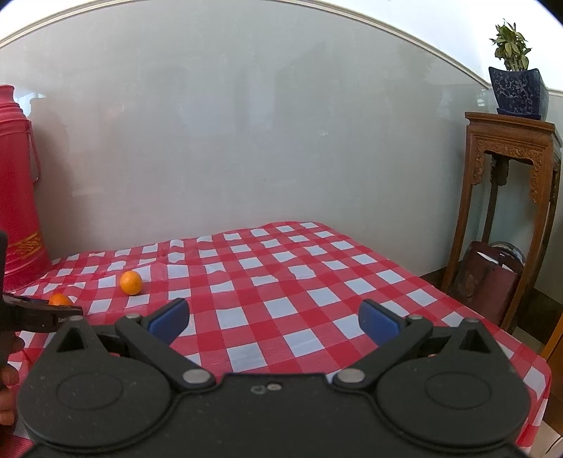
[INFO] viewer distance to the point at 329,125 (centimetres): 54.4
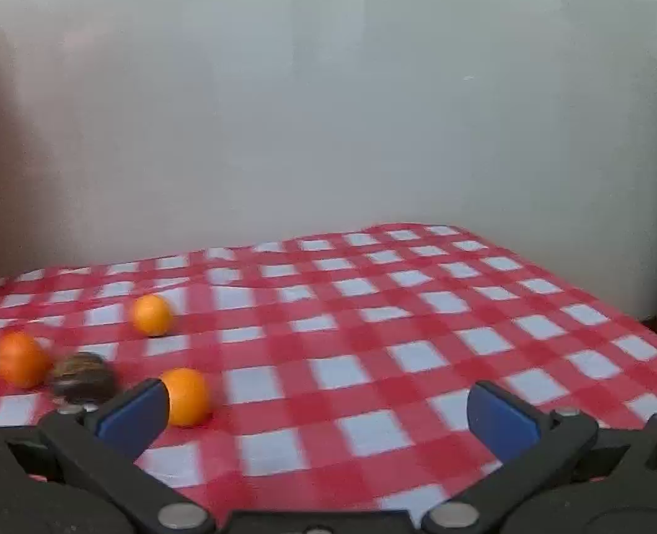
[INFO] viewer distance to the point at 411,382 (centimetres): 27.9
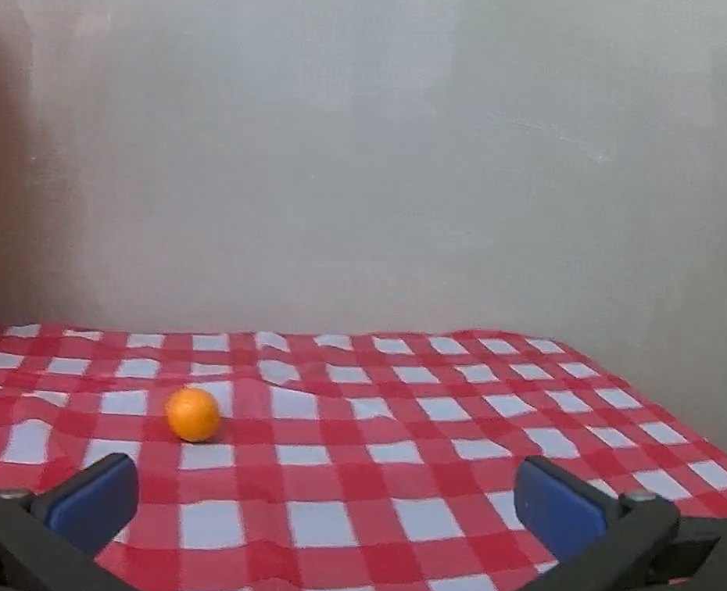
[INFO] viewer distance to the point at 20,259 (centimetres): 46.2
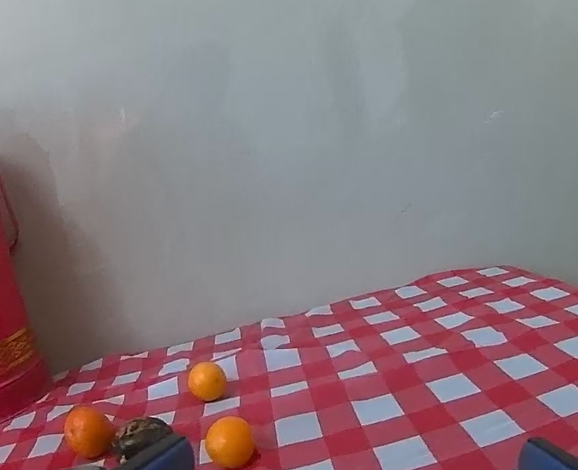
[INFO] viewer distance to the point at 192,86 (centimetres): 57.3
